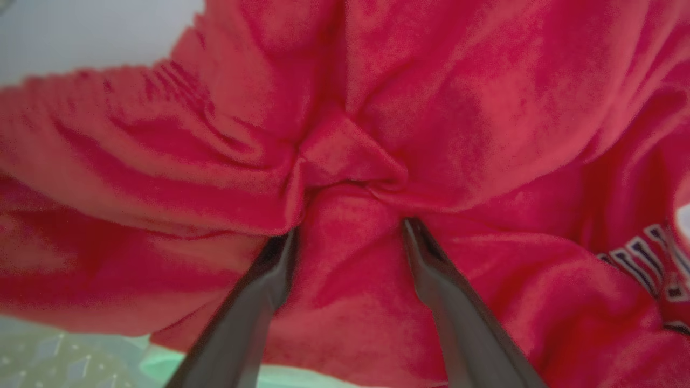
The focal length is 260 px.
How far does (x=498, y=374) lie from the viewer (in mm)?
54
